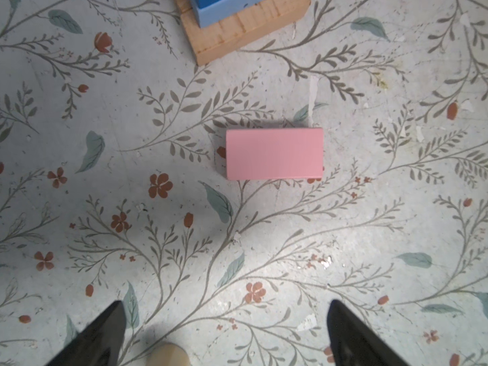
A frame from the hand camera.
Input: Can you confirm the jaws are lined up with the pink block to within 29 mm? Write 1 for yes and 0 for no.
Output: 0
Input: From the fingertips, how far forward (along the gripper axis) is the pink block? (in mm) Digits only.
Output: 71
